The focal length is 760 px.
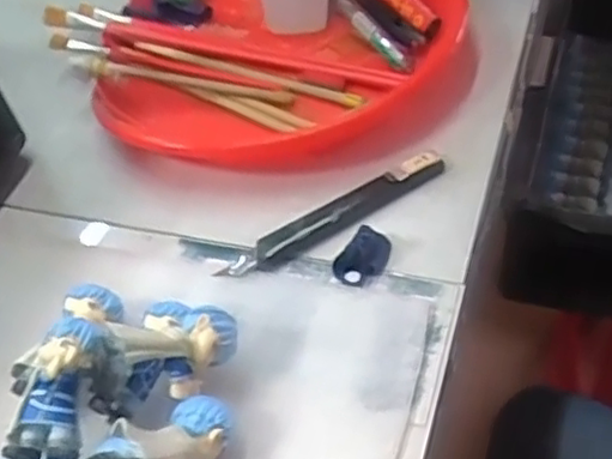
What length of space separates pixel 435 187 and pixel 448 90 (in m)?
0.09

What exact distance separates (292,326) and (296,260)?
0.04 metres

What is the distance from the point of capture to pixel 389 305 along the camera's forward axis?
0.38m

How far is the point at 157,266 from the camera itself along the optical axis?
41.7 centimetres

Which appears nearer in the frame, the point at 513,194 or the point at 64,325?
the point at 64,325

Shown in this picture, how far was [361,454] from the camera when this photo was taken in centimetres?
32.6

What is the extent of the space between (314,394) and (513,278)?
0.34m

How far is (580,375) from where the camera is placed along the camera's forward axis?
3.485 ft

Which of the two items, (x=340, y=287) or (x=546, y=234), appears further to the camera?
(x=546, y=234)

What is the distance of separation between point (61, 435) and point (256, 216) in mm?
163

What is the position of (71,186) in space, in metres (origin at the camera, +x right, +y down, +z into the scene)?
(-0.140, -0.026, 0.470)

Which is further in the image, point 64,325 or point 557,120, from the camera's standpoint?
point 557,120

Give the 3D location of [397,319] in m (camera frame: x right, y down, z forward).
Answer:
(0.044, 0.044, 0.369)

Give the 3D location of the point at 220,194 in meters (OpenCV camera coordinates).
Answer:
(-0.049, -0.020, 0.445)

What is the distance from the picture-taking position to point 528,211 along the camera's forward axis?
0.59 metres

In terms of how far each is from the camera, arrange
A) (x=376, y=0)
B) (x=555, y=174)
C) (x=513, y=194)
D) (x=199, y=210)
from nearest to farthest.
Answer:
(x=199, y=210) → (x=376, y=0) → (x=513, y=194) → (x=555, y=174)

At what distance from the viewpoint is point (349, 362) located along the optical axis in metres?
0.36

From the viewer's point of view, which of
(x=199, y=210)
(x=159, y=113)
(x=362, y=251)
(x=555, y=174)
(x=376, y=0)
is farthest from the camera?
(x=555, y=174)

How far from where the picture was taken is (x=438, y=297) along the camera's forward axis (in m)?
0.38

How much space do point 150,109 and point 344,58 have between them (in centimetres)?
12.9

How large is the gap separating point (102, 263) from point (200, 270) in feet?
0.19

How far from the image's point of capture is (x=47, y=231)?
44.3 cm

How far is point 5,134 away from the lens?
0.47 m
